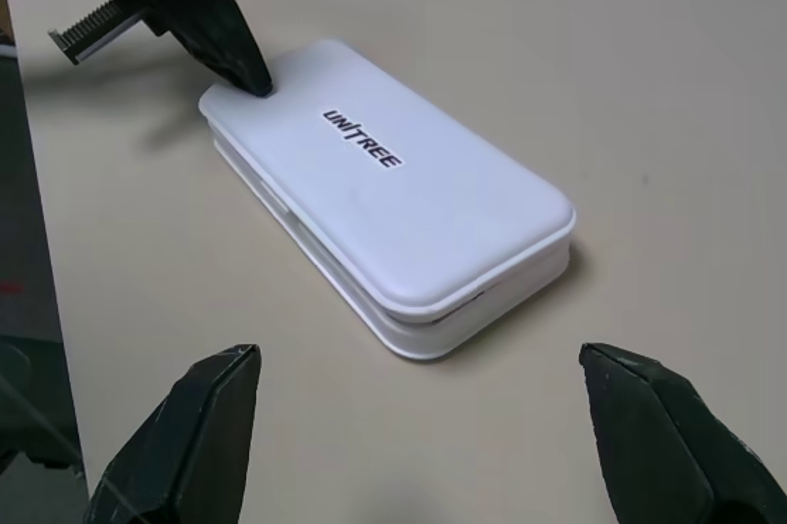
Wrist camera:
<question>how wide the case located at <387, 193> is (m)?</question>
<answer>About 0.088 m</answer>
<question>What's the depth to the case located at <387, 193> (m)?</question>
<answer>About 0.222 m</answer>
